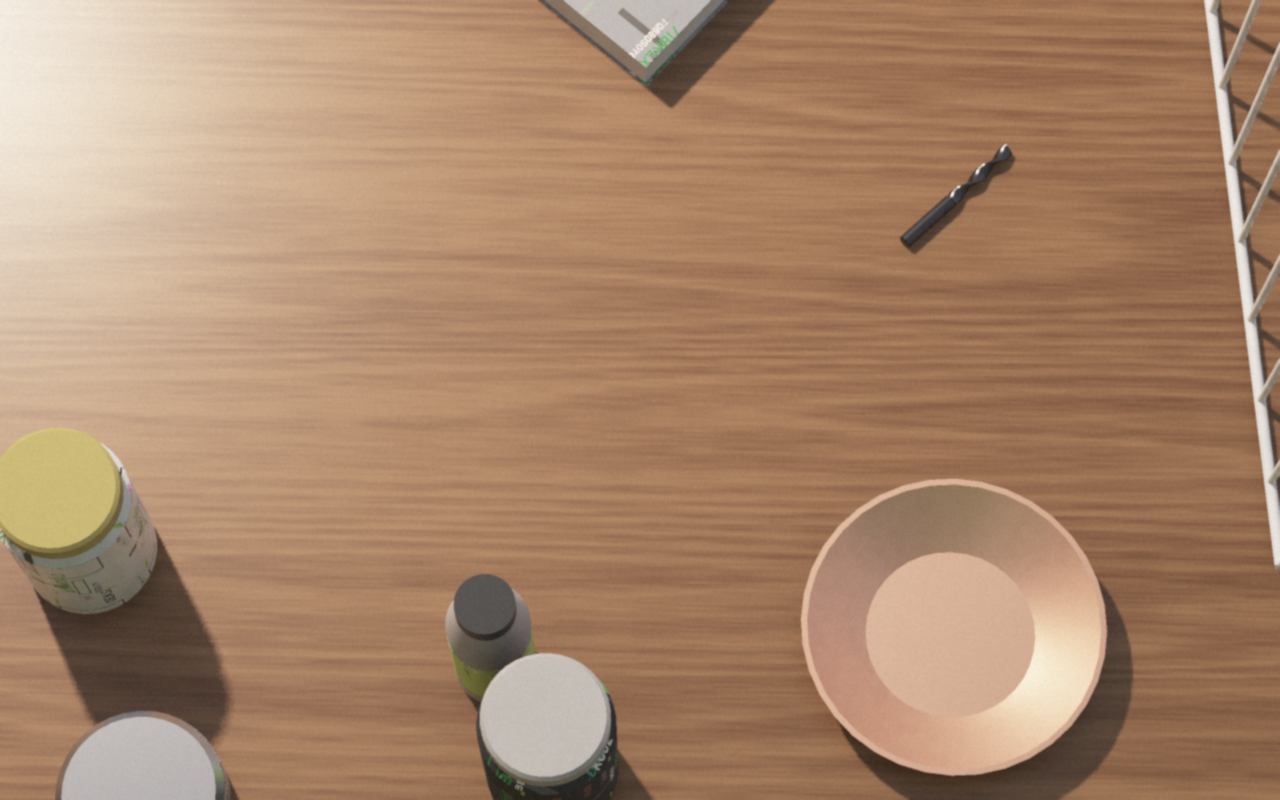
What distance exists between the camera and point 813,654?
1678 millimetres

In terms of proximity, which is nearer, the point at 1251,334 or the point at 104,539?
the point at 104,539

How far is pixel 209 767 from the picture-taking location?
1648 mm

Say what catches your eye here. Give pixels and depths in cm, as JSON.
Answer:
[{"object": "bottle", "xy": [486, 631], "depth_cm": 157.8}, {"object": "plate", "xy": [953, 627], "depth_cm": 170.1}]

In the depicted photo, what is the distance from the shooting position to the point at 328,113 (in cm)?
179.7

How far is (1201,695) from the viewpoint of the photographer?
169.4cm

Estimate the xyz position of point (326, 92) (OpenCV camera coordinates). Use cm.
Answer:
(-17.2, -16.8, 180.1)

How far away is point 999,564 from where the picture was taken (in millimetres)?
1711

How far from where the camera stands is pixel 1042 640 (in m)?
1.697

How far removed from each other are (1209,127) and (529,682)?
1.681ft

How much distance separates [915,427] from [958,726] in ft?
0.537

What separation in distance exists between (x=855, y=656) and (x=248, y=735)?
314mm

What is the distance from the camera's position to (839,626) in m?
1.694

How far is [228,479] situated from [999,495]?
1.325 feet

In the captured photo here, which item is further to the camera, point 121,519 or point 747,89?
point 747,89

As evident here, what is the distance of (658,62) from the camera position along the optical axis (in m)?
1.796

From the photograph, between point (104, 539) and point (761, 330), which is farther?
point (761, 330)

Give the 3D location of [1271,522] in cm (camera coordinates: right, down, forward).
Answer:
(32.9, 6.4, 171.6)
